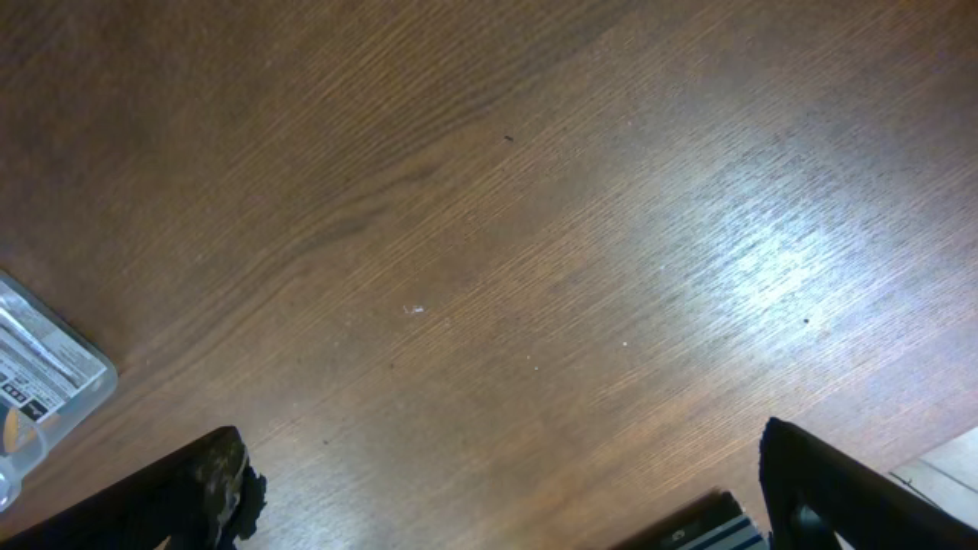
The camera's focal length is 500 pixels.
Prompt: how far are the fingertips from the container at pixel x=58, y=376? Tell me briefly.
Response: 305 millimetres in a straight line.

